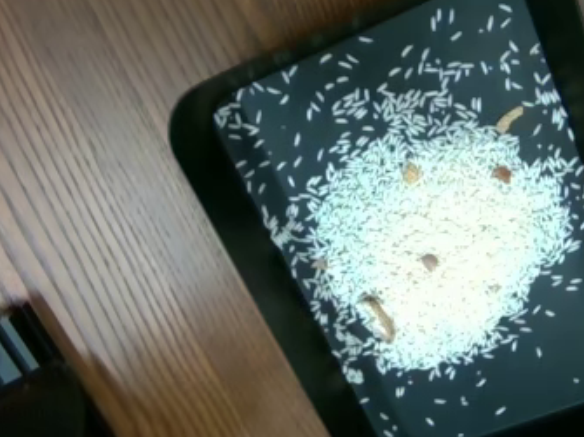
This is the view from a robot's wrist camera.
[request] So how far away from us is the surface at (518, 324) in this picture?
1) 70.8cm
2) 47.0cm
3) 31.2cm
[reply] 3
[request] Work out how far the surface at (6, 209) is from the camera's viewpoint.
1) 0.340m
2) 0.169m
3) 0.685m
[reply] 1
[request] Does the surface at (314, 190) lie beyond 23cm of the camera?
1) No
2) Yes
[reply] 2
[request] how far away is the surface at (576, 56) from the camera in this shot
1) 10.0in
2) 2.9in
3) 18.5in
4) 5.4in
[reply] 1
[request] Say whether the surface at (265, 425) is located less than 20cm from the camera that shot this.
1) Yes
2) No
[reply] 2
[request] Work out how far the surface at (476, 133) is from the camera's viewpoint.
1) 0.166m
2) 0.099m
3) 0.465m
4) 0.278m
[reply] 4
